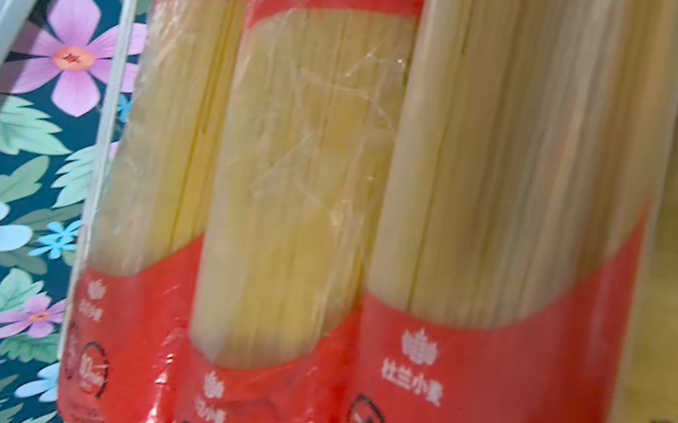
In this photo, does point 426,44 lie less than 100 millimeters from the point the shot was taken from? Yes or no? No.
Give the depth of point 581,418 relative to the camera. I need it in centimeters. Point 581,418 sits about 9.9 centimeters away.
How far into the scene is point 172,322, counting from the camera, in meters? Close to 0.224 meters.
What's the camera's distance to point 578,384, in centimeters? Point 578,384 sits about 9.9 centimeters away.
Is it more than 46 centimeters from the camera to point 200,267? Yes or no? No.
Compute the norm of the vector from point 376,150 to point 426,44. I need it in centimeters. Approximately 3.8 centimeters.
